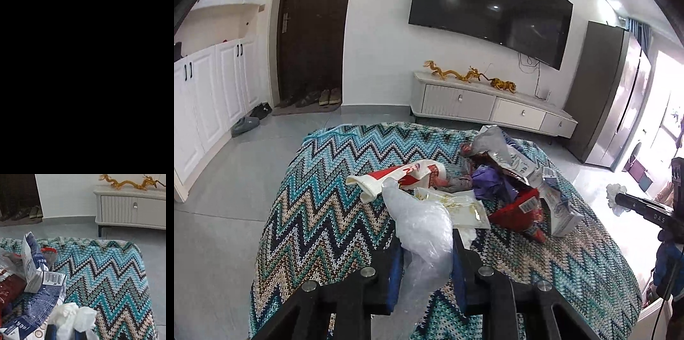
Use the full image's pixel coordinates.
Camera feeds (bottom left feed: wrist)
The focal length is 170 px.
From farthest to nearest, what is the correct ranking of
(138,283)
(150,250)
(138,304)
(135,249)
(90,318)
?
(150,250)
(135,249)
(138,283)
(138,304)
(90,318)

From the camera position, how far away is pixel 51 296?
23.2cm

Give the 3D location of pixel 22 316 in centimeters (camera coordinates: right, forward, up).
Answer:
(-7.3, 18.6, -7.1)

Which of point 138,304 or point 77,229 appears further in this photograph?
point 77,229

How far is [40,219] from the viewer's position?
2.00 m

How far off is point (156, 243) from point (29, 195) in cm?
179.9

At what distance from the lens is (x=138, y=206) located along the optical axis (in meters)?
1.27

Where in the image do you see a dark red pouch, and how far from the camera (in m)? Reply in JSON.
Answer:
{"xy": [4, 288], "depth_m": 0.248}

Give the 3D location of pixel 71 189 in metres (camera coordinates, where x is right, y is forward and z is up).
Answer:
(-0.101, 1.560, 0.663)

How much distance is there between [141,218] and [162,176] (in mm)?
496

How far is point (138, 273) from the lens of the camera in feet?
1.03

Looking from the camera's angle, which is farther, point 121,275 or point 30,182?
point 30,182

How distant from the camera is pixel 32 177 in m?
2.09

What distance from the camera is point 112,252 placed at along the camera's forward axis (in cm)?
36.7

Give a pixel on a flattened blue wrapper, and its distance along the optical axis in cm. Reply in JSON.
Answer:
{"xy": [37, 312], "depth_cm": 19.8}

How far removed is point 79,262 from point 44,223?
1.59 meters

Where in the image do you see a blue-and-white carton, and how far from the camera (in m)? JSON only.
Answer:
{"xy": [32, 262], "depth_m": 0.285}

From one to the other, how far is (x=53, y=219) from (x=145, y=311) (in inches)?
66.00

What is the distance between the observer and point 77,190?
61.14 inches

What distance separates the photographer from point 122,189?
128.5 cm
